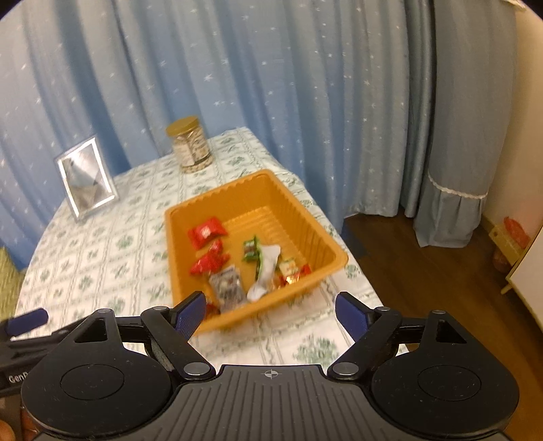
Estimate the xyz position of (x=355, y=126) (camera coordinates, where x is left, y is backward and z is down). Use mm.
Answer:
(-408, -1099, -520)

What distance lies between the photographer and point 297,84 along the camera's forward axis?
877mm

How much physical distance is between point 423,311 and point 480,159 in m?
0.757

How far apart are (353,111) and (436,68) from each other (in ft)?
1.605

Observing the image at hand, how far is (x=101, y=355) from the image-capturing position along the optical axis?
0.054 meters

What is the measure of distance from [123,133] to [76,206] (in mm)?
313

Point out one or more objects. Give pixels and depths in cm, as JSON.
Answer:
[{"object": "white wrapper", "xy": [266, 271], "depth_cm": 35.4}]

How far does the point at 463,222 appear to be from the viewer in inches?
41.40

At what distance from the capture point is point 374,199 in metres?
1.401

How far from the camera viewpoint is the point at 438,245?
122.2 cm

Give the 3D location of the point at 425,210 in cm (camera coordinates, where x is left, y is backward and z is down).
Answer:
(-84.0, -119.8, -13.2)

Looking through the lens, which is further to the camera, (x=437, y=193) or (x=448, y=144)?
(x=437, y=193)

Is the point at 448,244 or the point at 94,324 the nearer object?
the point at 94,324

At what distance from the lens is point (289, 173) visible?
571 millimetres

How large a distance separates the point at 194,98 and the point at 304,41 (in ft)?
1.485

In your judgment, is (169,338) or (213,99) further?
(213,99)

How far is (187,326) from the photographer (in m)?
0.102

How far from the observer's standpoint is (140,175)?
2.482 ft
